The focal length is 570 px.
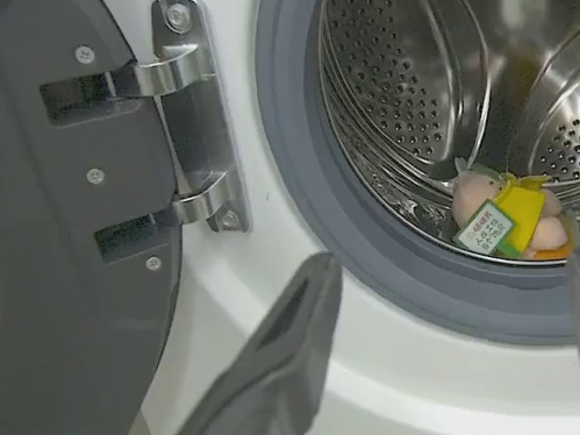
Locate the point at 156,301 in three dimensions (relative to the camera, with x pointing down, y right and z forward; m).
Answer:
(0.048, -0.072, 0.352)

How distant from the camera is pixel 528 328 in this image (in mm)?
363

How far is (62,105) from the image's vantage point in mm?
316

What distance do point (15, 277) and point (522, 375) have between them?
1.018 ft

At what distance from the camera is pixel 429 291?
14.89 inches

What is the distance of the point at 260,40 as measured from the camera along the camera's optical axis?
334 mm

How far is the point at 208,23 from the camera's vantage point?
13.41 inches

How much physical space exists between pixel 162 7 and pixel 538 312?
292 mm

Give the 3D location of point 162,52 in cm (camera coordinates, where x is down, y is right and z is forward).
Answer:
(-9.1, -6.8, 35.1)

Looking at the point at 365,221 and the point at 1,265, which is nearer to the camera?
the point at 1,265

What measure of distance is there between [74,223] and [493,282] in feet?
0.934

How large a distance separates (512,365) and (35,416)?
0.943ft

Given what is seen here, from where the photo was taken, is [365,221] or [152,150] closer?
[152,150]

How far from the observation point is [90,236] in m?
0.325

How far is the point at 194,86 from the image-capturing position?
0.354m

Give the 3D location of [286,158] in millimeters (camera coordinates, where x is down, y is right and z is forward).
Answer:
(-35, -2, 364)

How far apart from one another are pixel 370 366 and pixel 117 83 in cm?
24.6

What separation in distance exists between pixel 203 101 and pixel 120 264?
0.333 ft

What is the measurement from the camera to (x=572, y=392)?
0.379 m

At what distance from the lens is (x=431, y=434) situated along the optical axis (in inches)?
16.06
